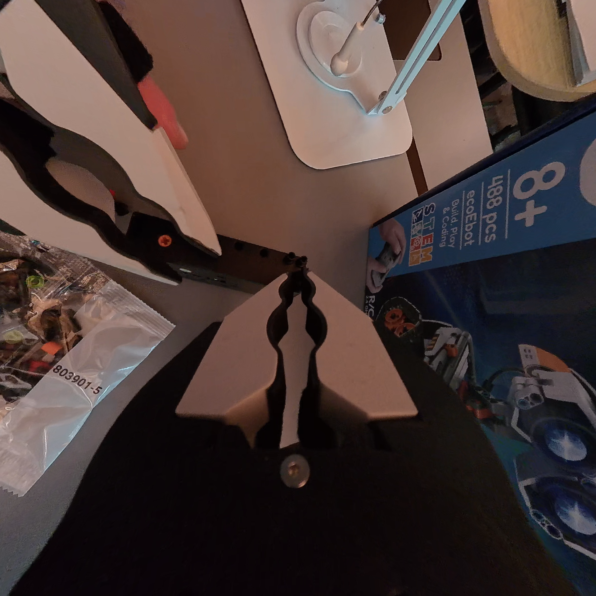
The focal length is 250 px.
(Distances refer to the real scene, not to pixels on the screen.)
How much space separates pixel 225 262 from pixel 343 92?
243 millimetres

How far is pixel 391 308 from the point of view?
0.226 meters

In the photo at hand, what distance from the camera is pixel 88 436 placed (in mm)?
173

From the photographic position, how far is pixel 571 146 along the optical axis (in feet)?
0.386

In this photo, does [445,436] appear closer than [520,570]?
No

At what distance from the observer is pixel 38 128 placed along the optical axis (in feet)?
0.350

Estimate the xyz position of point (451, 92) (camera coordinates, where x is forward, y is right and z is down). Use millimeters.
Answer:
(339, 208, -279)

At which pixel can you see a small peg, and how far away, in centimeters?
[298, 258], 15.8 centimeters

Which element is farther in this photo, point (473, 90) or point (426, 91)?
point (473, 90)

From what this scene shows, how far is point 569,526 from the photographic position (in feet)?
0.342

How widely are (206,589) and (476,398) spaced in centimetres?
16.0

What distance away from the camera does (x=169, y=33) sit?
201mm

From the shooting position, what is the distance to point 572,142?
117 millimetres

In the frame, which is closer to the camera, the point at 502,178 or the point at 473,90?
the point at 502,178

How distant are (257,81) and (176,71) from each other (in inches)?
2.72

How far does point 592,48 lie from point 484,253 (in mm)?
90

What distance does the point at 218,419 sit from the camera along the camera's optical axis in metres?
0.063

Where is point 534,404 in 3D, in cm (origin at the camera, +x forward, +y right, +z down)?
(12.0, 11.3, 5.1)
